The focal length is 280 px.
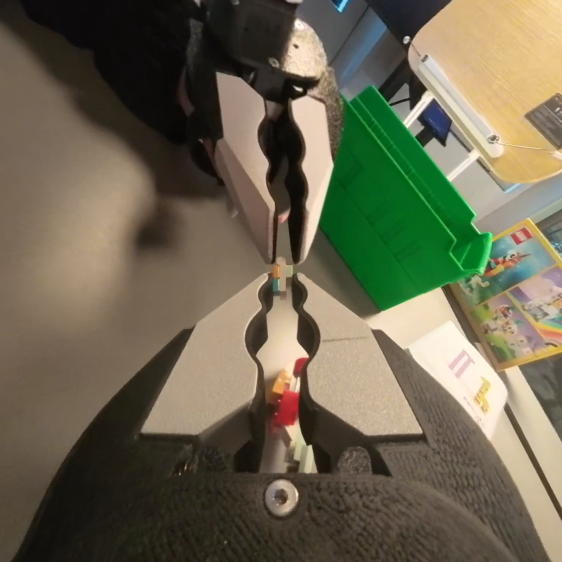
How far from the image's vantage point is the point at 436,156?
3569 mm

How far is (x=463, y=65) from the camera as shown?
457mm

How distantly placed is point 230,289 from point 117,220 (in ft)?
0.272

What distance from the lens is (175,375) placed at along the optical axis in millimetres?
78

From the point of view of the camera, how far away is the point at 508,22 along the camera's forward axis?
1.429 feet

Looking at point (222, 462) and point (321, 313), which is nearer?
point (222, 462)

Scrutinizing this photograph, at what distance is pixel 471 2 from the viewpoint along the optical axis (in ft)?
1.544

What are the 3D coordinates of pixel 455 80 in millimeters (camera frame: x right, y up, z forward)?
(269, 307, 459)

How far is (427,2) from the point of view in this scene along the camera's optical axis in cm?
117.3

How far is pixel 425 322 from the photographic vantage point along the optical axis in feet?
1.213

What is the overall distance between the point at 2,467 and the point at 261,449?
109 mm

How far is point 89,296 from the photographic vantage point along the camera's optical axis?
14.7 cm

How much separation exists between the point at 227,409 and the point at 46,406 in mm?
97

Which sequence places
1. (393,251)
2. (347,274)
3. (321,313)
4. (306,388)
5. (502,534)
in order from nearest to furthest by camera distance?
(502,534) < (306,388) < (321,313) < (393,251) < (347,274)

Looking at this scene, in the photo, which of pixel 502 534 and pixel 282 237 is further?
pixel 282 237

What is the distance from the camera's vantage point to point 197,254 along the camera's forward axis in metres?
0.205

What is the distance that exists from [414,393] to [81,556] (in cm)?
7.3

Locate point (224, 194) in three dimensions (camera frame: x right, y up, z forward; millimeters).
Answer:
(-51, 76, 261)

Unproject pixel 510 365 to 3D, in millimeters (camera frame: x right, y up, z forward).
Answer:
(347, -130, 416)

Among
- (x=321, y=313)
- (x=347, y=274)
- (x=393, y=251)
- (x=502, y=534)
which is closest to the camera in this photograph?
(x=502, y=534)

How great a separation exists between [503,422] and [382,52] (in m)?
2.723

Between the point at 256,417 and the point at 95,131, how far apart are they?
0.235 meters
